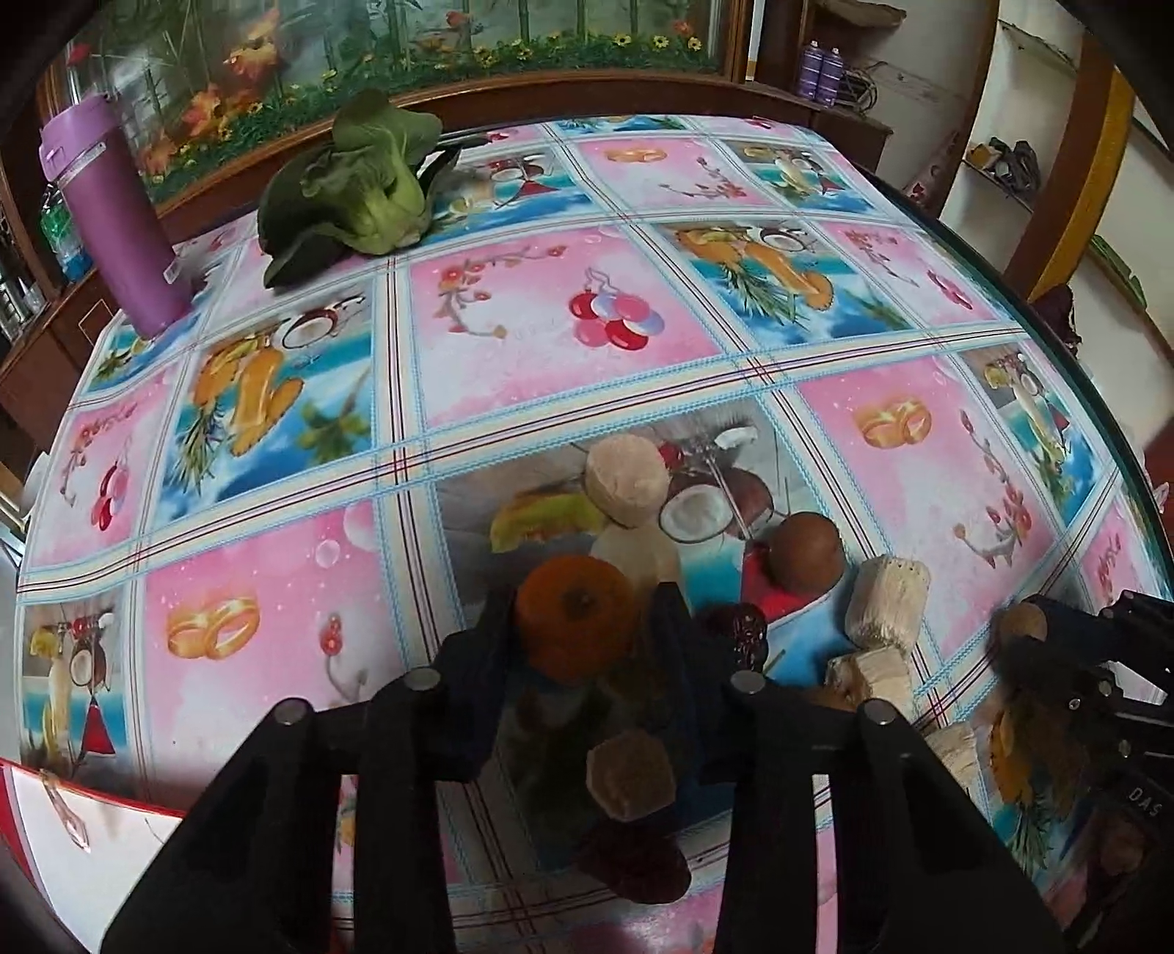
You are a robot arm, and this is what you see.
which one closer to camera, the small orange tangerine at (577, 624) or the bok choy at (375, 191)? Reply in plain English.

It looks like the small orange tangerine is nearer.

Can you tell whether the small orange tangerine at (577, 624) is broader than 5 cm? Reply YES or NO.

NO

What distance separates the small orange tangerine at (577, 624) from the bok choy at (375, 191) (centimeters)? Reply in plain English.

That's roughly 23.4 cm.

